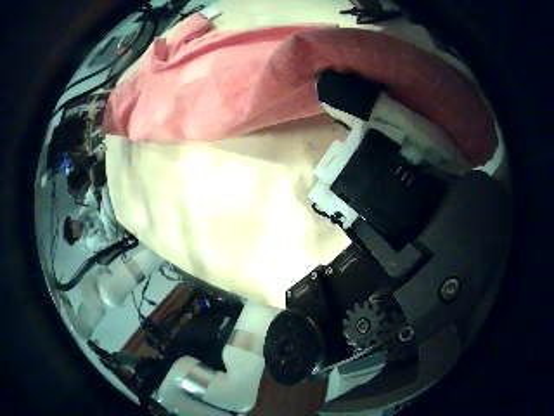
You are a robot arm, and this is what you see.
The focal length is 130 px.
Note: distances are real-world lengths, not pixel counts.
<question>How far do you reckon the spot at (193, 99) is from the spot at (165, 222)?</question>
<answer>0.278 meters.</answer>
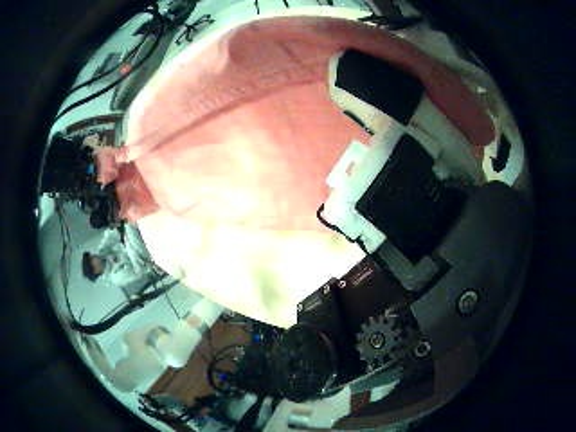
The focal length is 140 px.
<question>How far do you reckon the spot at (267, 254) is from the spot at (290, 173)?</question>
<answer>0.146 meters.</answer>
